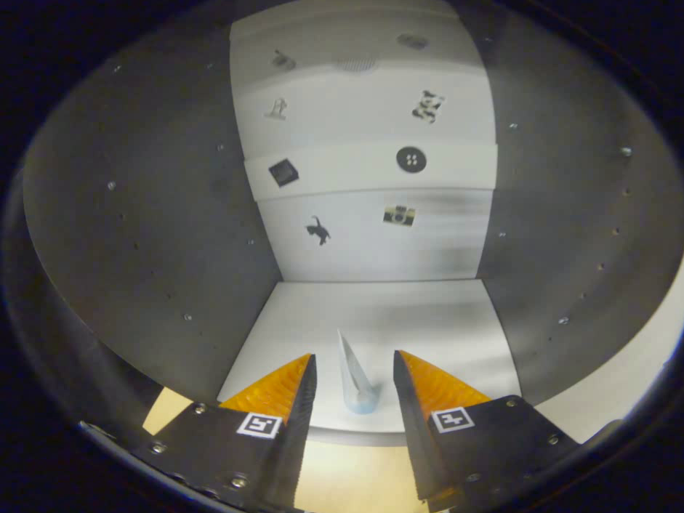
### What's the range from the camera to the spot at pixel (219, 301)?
Approximately 9.8 in

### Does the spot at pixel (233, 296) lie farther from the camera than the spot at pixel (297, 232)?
No

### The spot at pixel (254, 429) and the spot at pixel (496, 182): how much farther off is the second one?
Approximately 7.9 in

